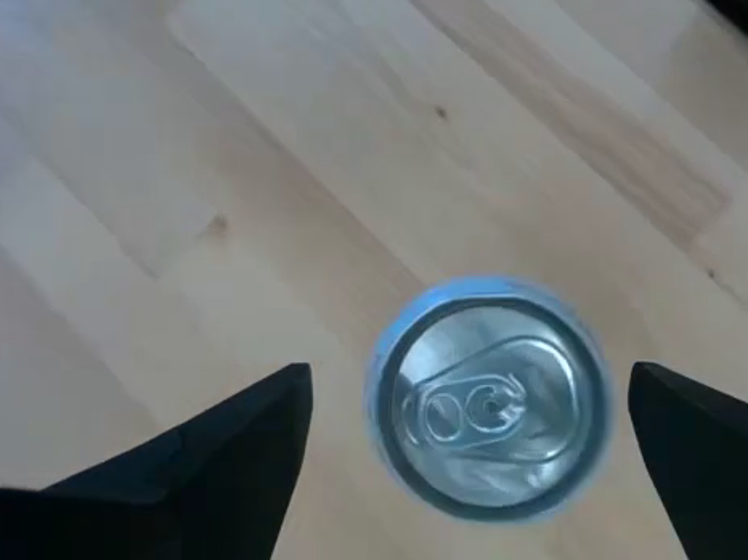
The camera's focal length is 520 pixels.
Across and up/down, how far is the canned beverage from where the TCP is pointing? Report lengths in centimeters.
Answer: Right: 0.6 centimetres, down: 0.9 centimetres
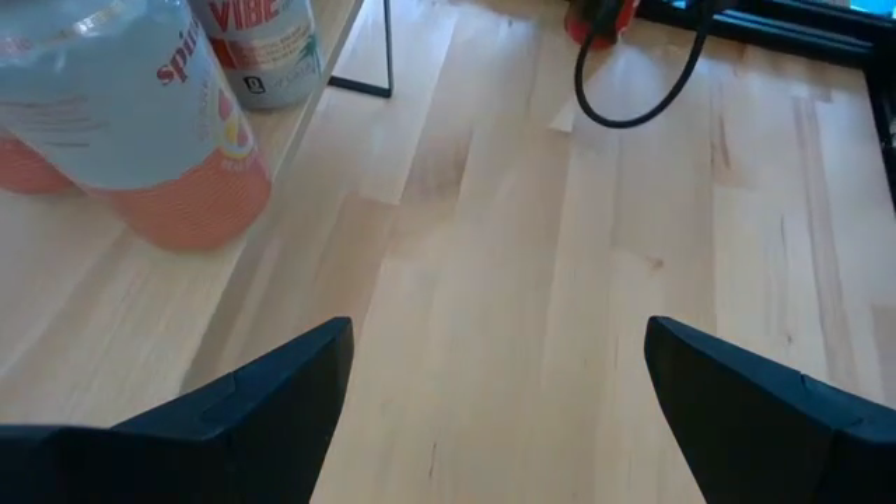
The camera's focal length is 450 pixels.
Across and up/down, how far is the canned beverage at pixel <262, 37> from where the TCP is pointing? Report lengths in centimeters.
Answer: Left: 9.4 centimetres, up: 7.9 centimetres
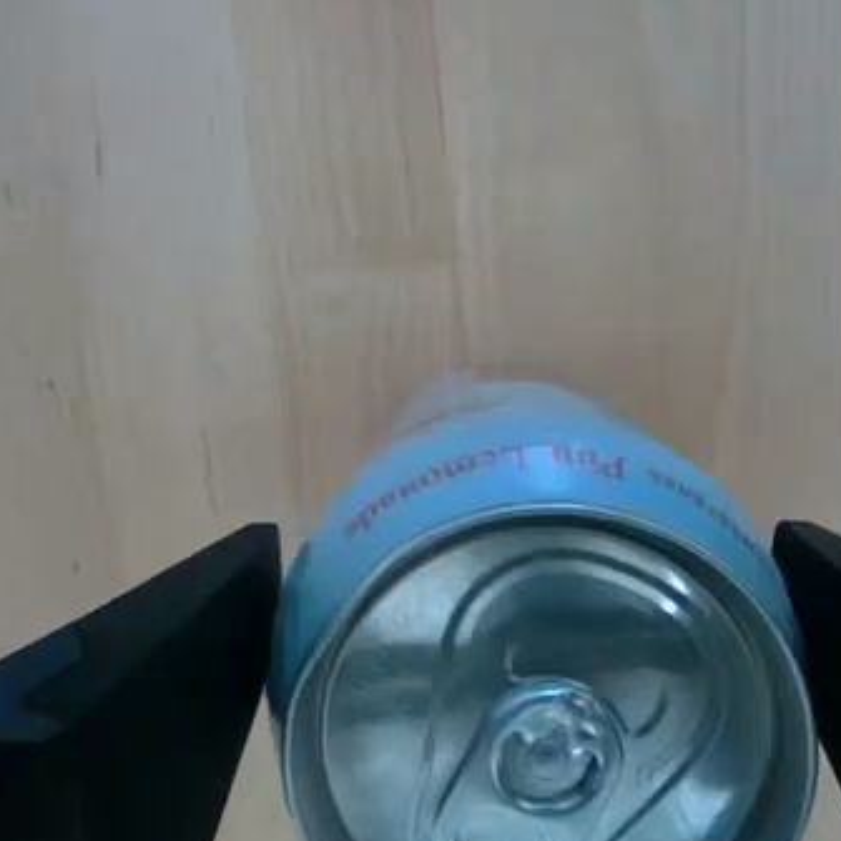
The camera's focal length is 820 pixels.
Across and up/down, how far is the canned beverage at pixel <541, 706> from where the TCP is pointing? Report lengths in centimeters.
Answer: Right: 0.1 centimetres, down: 0.3 centimetres
